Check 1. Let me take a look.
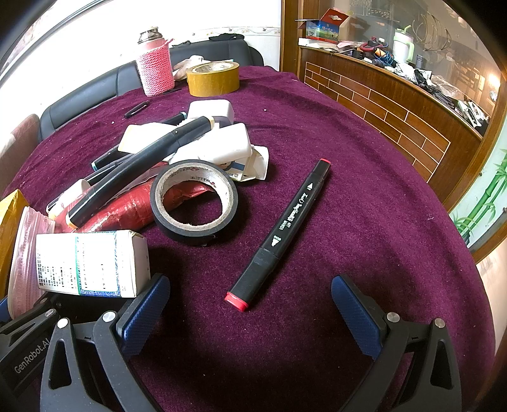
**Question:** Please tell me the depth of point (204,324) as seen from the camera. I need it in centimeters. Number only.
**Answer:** 9.7

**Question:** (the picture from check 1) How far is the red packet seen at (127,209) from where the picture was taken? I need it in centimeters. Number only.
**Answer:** 12.0

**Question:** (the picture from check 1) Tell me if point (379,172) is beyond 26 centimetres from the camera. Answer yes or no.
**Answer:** No.

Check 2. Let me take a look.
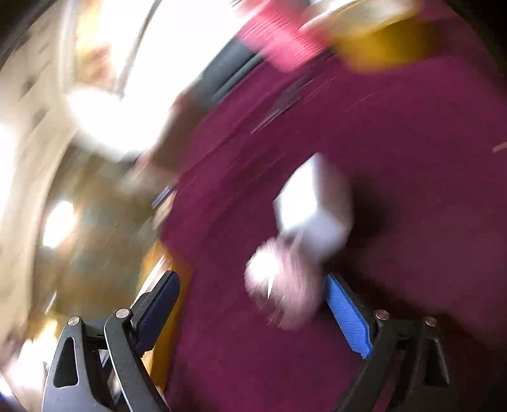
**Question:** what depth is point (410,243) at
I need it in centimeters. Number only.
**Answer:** 8.0

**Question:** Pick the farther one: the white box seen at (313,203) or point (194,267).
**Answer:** point (194,267)

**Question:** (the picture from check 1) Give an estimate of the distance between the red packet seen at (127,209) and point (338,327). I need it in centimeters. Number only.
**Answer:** 16.0

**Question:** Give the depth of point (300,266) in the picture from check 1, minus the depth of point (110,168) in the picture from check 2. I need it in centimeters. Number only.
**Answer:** -249.4

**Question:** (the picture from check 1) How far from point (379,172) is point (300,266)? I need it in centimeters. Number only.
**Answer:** 14.8

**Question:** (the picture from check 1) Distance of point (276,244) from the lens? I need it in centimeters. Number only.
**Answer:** 11.5

